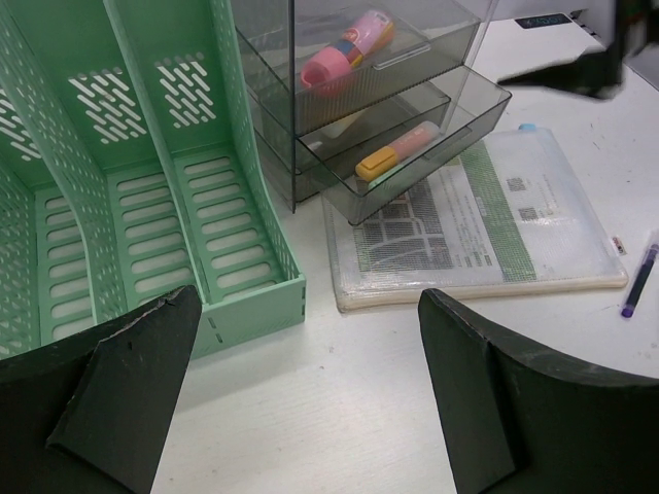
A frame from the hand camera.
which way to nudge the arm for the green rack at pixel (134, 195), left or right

Left.

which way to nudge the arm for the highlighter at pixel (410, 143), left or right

Right.

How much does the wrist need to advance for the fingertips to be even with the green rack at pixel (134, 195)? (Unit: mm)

265mm.

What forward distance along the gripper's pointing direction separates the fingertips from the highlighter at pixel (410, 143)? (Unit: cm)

28.9cm.

